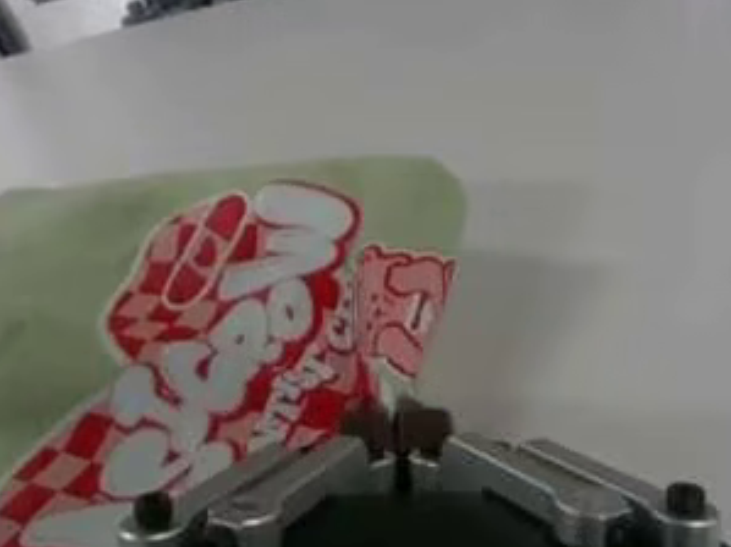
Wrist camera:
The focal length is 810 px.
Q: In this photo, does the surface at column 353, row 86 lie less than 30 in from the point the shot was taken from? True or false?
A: True.
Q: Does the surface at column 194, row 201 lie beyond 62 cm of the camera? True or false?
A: False.
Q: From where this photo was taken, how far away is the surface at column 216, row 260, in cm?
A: 27.2 cm.
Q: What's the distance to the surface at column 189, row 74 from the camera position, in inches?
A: 19.4 in.
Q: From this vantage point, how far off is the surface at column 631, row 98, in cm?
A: 32.3 cm.
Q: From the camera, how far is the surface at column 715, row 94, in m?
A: 0.306 m.
